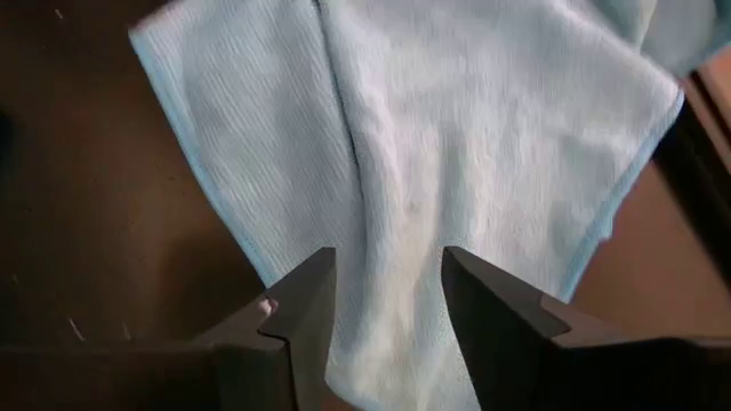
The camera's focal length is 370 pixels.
the towel at 402,127 forward separation from fingertips along the gripper's pointing direction - 7 cm
up-down alignment to the towel at 402,127, tool frame - Up 3 cm
